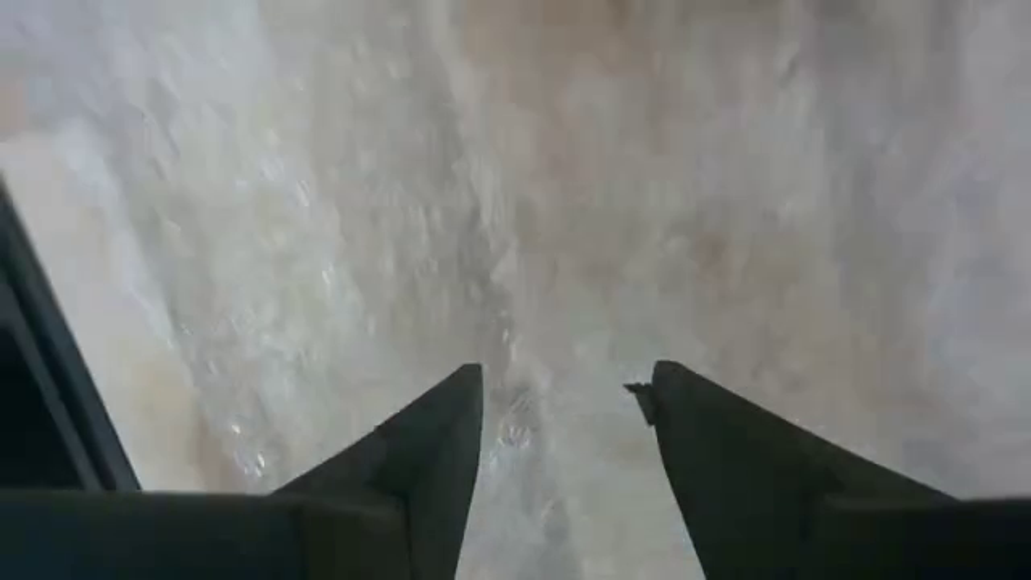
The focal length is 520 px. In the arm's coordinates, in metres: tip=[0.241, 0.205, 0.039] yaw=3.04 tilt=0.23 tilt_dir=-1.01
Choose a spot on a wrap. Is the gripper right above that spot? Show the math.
Wrap: pixel (347, 274)
Going straight down, the gripper lands at: (573, 329)
Offset right in the image ≈ -0.068 m
Offset up in the image ≈ 0.014 m
Image right, in the arm's axes = (cos(yaw), sin(yaw)) = (cos(3.04), sin(3.04)) = (-0.995, 0.101)
Image up, in the arm's axes = (-sin(yaw), cos(yaw)) = (-0.101, -0.995)
Move = offset right · image right + offset up · image up = -0.068 · (-0.995, 0.101) + 0.014 · (-0.101, -0.995) = (0.066, -0.021) m
Goal = tip + move = (0.241, 0.205) + (0.066, -0.021) = (0.307, 0.184) m
Length of the move = √(0.066² + (-0.021)²) = 0.069 m
Lined up (within 0.02 m)? 0.069 ≥ 0.02, so no
